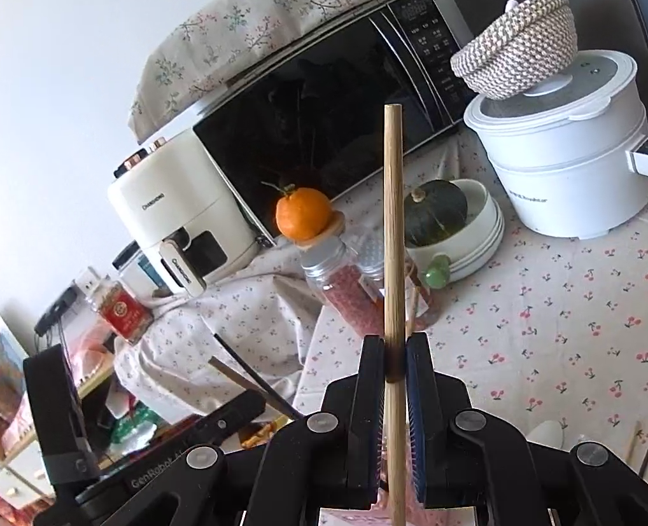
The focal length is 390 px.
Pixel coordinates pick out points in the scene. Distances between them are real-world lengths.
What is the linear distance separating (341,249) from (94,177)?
32.02 inches

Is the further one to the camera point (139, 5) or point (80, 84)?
point (80, 84)

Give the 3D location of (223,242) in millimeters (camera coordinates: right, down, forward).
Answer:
(-193, -37, 732)

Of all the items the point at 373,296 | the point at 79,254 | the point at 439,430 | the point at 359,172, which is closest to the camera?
the point at 439,430

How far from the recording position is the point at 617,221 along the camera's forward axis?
363mm

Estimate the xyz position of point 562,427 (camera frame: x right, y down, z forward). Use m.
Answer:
(0.198, 0.147, 0.271)

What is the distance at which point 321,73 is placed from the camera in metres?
0.558

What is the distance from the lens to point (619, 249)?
0.357 metres

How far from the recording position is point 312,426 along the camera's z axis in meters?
0.079

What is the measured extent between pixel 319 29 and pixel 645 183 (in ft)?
1.678

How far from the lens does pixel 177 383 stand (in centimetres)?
77.1

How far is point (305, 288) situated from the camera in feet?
2.400

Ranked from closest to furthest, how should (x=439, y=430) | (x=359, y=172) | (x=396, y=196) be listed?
(x=439, y=430)
(x=396, y=196)
(x=359, y=172)

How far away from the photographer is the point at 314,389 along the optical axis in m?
0.510

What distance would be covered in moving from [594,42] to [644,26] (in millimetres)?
122

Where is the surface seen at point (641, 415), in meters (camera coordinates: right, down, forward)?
(0.250, 0.132, 0.224)

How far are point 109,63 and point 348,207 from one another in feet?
2.370

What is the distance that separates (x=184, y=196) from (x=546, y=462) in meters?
0.713

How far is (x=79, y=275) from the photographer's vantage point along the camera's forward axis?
1006mm

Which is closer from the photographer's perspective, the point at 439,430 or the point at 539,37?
the point at 439,430

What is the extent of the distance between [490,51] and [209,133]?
42.8 centimetres

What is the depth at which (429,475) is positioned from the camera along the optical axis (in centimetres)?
6.6

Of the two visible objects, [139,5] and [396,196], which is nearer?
[396,196]
